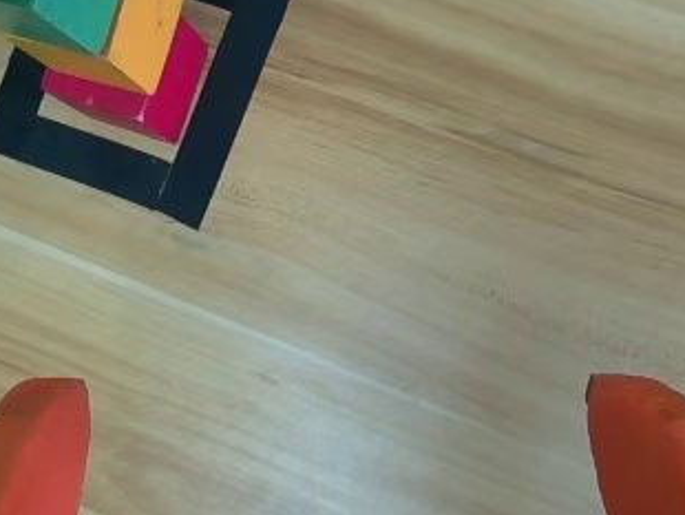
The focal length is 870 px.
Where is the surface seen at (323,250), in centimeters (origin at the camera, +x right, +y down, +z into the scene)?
(-0.7, -0.2, 33.1)

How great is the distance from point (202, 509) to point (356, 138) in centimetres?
15.4

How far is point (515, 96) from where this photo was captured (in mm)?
327

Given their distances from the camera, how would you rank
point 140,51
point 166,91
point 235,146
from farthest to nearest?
point 235,146
point 166,91
point 140,51

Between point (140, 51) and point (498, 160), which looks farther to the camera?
point (498, 160)

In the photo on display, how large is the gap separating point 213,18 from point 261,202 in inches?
2.93

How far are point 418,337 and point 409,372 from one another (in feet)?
0.04

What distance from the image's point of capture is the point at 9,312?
347mm

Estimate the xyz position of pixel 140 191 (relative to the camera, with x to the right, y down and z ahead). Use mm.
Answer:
(-80, -26, 344)

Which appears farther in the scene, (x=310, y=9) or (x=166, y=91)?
(x=310, y=9)

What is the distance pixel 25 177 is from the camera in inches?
13.84

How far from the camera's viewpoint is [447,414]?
12.56 inches

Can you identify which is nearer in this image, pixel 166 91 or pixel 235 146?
pixel 166 91

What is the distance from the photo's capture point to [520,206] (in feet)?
1.06

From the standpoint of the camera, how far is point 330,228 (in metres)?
0.33

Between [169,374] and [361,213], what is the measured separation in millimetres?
97

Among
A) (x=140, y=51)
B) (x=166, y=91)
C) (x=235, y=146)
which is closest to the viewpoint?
(x=140, y=51)

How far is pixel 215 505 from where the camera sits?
32.7 centimetres

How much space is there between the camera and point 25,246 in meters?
0.35

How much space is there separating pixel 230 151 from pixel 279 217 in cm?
3.2

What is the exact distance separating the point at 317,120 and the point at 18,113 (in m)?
0.12

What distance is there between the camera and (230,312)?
1.096 ft

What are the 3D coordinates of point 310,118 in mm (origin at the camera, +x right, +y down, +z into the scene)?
(-12, -52, 337)
